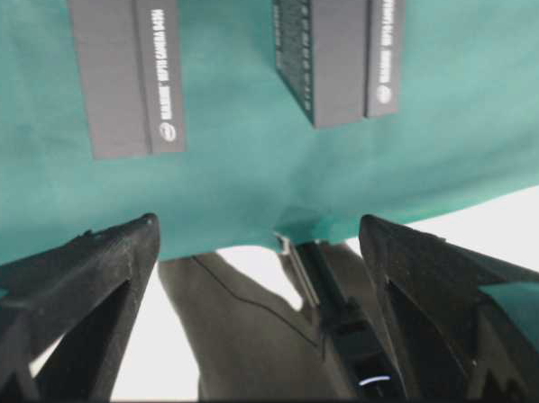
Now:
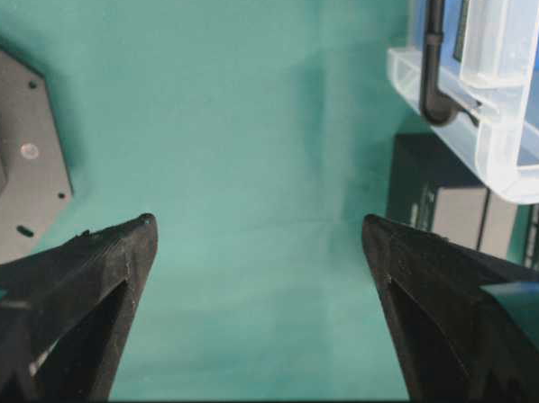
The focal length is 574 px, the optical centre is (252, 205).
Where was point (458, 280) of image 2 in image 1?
on the gripper
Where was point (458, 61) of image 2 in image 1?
out of view
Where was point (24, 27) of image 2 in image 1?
out of view
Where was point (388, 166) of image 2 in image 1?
out of view
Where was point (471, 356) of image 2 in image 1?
on the gripper
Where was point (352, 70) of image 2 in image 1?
out of view
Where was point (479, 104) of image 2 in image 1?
out of view
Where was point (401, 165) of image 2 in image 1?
out of view
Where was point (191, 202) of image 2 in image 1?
out of view
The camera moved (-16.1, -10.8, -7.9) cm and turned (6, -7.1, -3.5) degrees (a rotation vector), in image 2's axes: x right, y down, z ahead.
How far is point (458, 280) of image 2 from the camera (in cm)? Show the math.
Same point in image 1: it moves with the camera, so can't triangulate
Depth by eye ~ 10.5 cm
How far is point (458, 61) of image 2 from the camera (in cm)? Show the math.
Same point in image 1: out of view, so can't triangulate
Depth by eye ~ 31.0 cm
